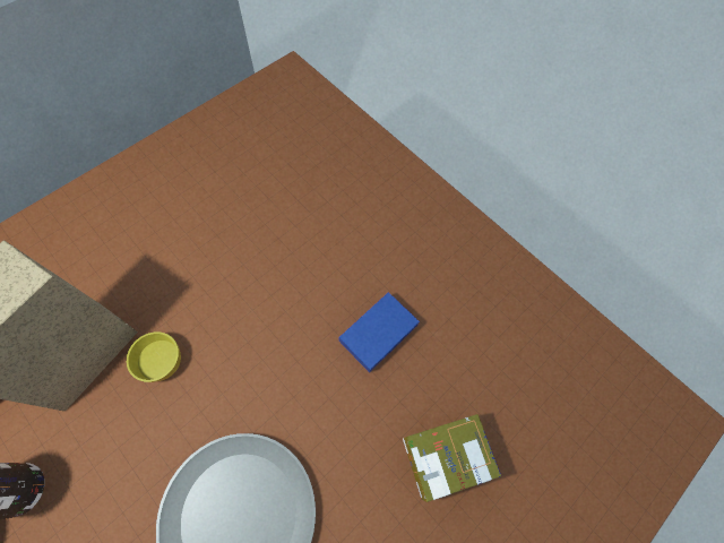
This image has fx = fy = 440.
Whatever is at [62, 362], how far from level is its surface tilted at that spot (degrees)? ~90°
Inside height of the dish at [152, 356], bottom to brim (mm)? ~19 millimeters
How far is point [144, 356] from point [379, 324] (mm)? ~292 millimeters
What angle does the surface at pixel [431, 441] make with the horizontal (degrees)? ~0°
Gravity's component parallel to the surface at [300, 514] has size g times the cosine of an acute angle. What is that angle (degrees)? ~68°
